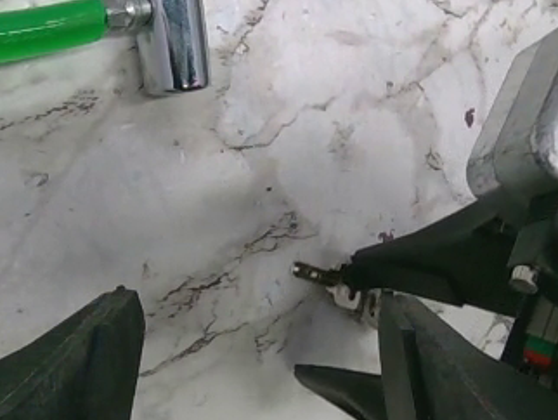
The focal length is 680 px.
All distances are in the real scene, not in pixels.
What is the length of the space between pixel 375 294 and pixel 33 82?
0.170 meters

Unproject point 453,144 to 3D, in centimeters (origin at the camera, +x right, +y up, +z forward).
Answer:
(8.5, 3.1, 32.9)

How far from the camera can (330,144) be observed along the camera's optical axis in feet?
0.914

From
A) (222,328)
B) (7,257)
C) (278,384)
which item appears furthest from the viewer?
(278,384)

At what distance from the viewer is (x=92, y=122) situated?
0.214 meters

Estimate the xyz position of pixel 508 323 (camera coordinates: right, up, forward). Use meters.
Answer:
(0.130, -0.064, 0.381)

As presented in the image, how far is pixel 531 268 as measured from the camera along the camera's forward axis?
5.37 inches

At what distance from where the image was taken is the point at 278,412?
280mm

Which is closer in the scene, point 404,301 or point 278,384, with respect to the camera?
point 404,301

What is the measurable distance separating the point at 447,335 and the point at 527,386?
0.023 metres

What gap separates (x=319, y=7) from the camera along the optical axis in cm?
26.6

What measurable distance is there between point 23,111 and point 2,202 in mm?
27

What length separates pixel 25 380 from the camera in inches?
3.76

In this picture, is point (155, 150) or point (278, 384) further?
point (278, 384)

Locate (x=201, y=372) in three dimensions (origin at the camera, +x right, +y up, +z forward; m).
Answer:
(-0.029, -0.061, 0.253)

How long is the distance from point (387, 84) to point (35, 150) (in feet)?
0.509

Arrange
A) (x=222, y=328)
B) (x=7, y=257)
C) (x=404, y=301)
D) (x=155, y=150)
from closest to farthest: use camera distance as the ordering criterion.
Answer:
1. (x=404, y=301)
2. (x=7, y=257)
3. (x=155, y=150)
4. (x=222, y=328)

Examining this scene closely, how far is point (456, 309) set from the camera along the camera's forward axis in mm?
349

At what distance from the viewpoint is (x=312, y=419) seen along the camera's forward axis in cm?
29.3

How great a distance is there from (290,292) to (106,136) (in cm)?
10.1

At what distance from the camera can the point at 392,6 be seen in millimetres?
291

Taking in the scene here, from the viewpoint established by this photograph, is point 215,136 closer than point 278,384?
Yes

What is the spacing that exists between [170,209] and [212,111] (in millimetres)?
37
